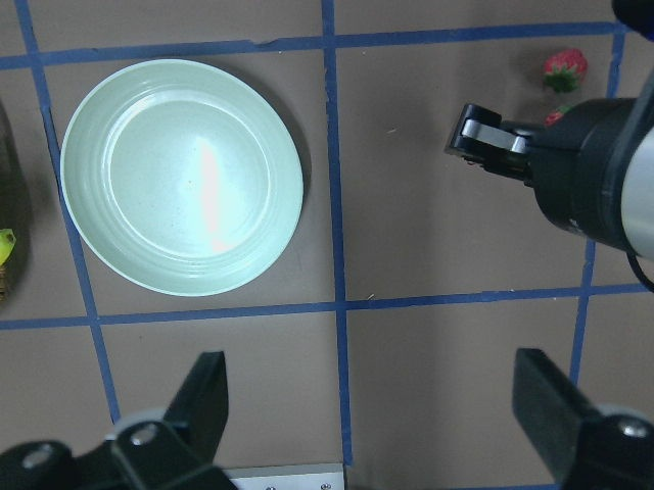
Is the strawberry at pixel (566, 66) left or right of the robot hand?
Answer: right
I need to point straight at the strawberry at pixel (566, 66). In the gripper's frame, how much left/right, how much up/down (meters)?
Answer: right: 0.163 / up: 0.129
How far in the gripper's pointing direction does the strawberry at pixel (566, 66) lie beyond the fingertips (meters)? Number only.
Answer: 0.246
